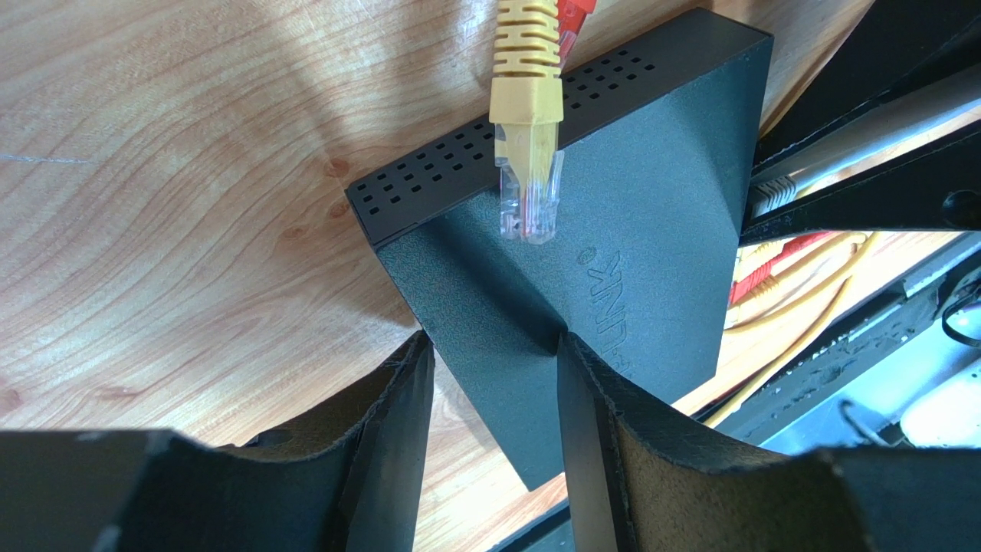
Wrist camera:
In which lateral direction, left or right, does the switch at 598,265 sit relative to the gripper?
a) right
b) left
a) right
Please estimate the fingertips' distance from the loose yellow plug at 526,172.
a) 10.4 cm
b) 7.0 cm
c) 4.7 cm
d) 15.4 cm
b) 7.0 cm
Tool tip moves 2 cm along its heading. Still short of the switch at 598,265 afterwards?
a) No
b) Yes
a) No
